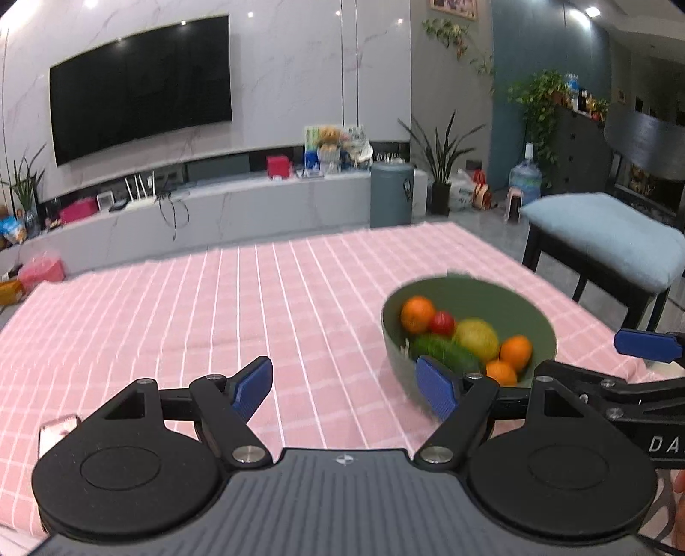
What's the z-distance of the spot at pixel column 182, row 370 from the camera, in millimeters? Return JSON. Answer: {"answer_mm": 365}
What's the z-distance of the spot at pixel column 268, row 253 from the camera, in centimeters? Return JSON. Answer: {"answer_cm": 66.1}
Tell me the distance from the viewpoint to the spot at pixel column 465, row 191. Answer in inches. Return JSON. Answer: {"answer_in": 86.2}
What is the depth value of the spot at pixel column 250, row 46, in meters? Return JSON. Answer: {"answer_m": 1.450}
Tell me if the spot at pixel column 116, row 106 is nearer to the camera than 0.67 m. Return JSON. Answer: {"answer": false}
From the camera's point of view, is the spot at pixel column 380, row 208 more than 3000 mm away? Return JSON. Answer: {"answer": false}
